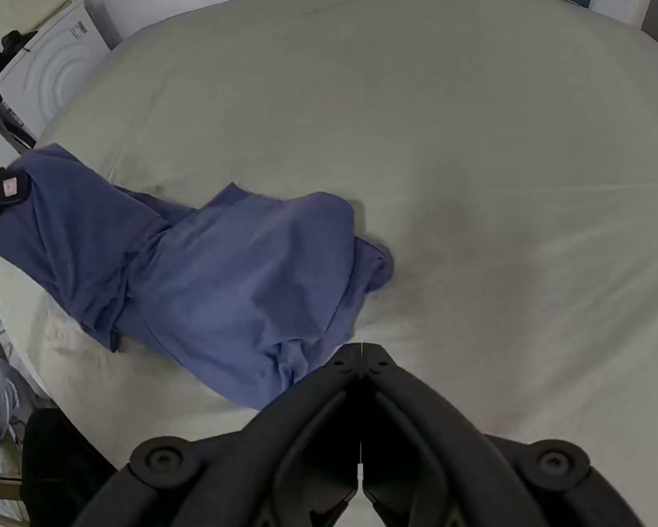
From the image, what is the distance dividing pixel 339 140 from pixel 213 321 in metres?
0.204

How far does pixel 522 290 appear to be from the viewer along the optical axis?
0.599 ft

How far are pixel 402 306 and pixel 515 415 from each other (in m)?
0.120

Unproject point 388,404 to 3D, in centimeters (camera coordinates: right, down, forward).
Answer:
(1.4, 3.7, 6.8)

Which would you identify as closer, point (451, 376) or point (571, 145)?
point (451, 376)

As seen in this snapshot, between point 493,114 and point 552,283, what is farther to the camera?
point 493,114

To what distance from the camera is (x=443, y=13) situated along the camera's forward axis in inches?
13.63

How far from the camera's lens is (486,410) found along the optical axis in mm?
165

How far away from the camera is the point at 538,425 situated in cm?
14.8

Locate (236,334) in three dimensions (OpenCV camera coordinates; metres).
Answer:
(-0.069, 0.054, 0.203)

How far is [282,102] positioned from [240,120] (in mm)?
57

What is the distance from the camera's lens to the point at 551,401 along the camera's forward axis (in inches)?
5.93

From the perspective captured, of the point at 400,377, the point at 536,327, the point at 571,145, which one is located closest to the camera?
the point at 400,377

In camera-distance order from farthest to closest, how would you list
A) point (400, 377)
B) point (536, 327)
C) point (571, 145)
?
point (571, 145)
point (536, 327)
point (400, 377)

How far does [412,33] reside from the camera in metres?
0.327

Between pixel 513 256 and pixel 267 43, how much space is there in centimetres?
50.6

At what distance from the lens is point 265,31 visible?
0.422 m

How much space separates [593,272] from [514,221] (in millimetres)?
87

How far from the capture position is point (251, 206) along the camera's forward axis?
0.248 meters

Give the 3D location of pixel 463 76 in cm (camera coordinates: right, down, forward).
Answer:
(16.2, -22.7, 26.8)

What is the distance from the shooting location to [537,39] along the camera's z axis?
10.87 inches

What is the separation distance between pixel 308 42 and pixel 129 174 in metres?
0.345

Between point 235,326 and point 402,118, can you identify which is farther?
point 402,118
